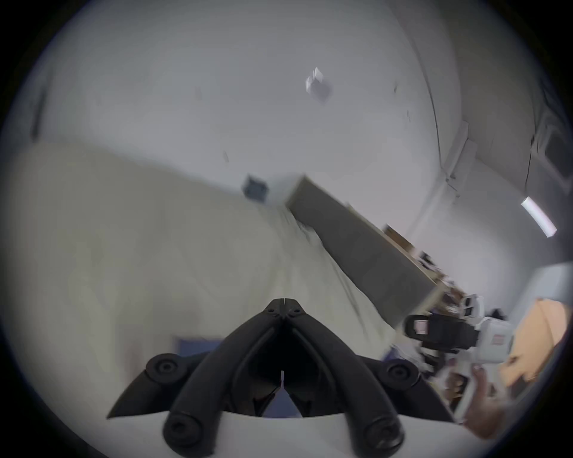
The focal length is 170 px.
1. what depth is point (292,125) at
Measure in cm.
106.7 cm
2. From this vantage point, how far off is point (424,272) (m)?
0.565 m
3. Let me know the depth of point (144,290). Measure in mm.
265 mm
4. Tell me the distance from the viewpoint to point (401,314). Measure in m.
0.587 m
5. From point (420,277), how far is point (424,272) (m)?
0.025 m
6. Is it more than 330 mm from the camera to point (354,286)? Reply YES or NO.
YES
